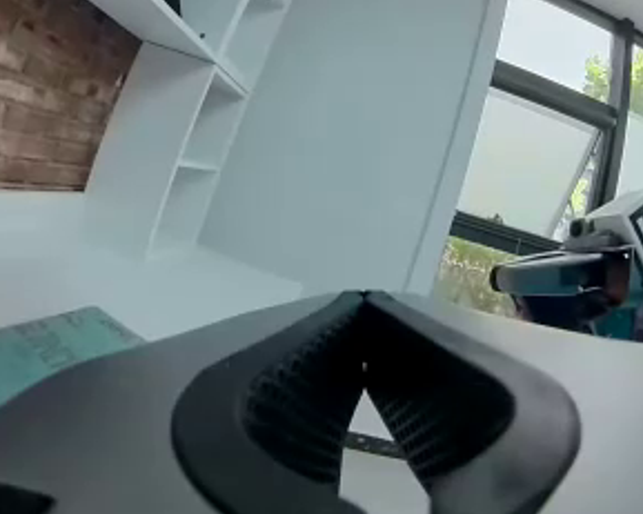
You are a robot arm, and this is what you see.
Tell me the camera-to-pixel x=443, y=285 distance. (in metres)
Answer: 1.81 m.
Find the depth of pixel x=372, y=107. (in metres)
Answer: 1.26 m.
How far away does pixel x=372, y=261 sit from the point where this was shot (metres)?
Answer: 1.40 m.
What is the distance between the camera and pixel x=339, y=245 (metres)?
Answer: 1.40 m.
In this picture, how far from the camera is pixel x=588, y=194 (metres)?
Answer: 1.60 m.
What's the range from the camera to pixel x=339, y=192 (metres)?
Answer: 1.35 m.
